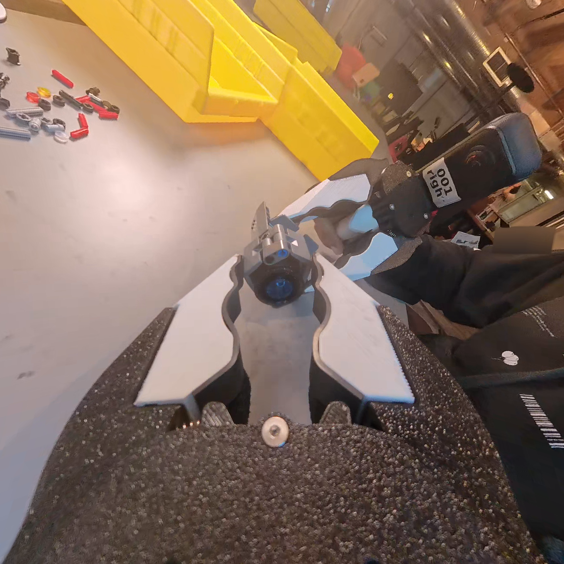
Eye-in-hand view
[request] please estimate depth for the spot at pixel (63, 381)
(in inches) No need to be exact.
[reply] 5 inches.
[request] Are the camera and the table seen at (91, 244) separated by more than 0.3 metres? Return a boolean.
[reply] False
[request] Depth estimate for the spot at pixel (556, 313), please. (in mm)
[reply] 241 millimetres.
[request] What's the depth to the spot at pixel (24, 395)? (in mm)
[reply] 106 millimetres.
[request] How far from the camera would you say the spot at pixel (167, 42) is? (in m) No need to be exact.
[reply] 0.25 metres.
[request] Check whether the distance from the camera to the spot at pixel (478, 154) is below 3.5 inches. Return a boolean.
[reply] False
